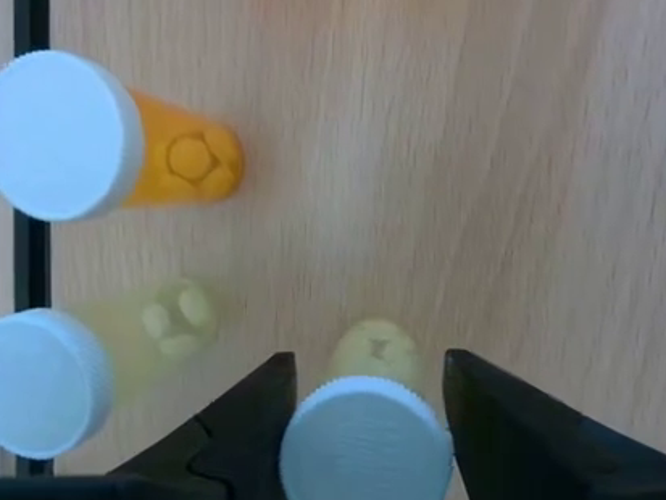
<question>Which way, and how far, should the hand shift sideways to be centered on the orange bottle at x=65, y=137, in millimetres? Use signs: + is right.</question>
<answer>-49</answer>
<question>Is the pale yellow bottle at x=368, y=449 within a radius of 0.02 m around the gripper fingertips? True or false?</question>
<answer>false</answer>
